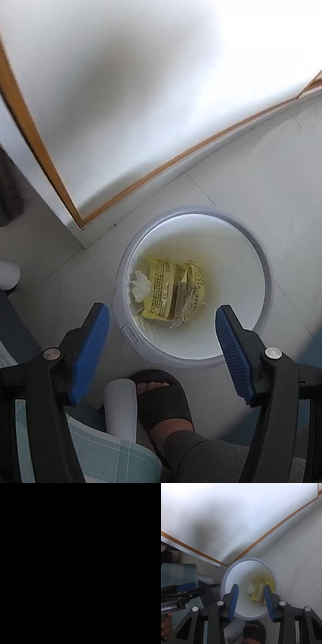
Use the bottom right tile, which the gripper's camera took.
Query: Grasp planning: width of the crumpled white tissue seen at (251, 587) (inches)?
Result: 1.7 inches
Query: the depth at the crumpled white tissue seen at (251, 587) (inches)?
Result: 15.6 inches
